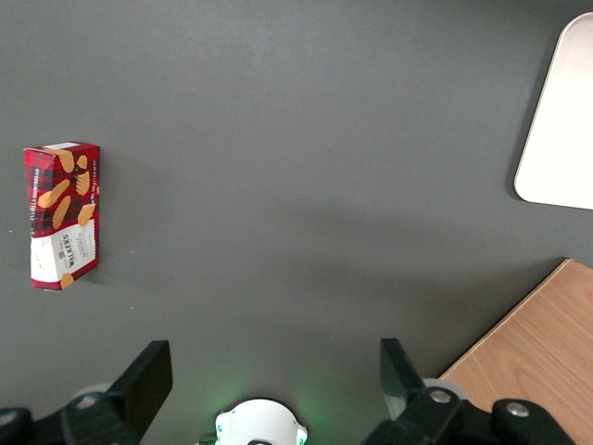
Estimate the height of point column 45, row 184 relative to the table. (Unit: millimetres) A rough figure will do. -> Point column 45, row 184 is 103 mm above the table.
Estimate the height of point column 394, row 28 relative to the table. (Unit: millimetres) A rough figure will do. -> Relative to the table, the height of point column 394, row 28 is 0 mm.
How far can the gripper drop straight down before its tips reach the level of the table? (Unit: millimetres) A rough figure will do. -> The tool tip's height over the table is 431 mm.
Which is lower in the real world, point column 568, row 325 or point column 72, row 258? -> The one that's lower is point column 72, row 258.
